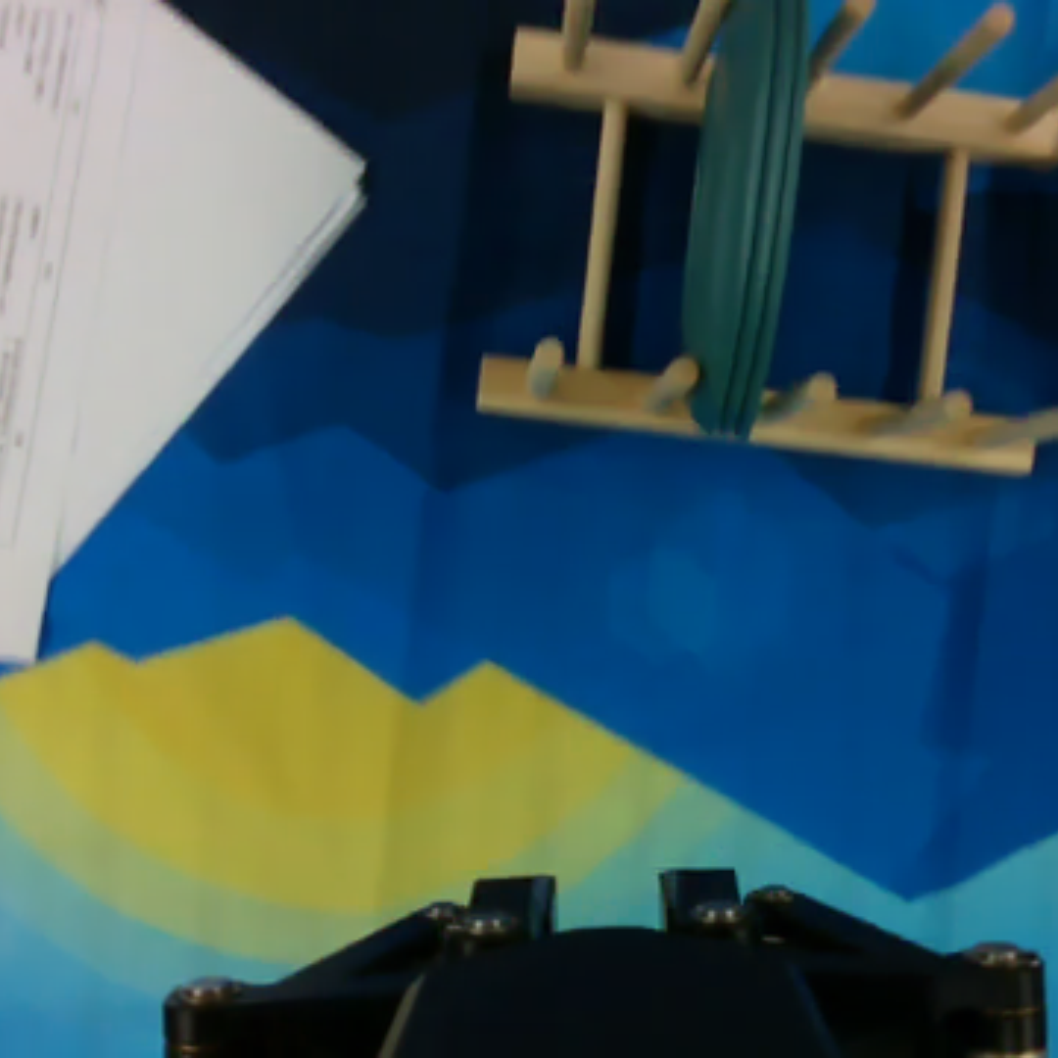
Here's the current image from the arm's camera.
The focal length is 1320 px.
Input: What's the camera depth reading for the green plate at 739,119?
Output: Approximately 37.2 centimeters
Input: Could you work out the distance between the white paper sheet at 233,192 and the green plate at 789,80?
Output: Approximately 22.4 centimeters
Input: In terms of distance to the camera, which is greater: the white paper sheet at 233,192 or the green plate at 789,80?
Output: The white paper sheet
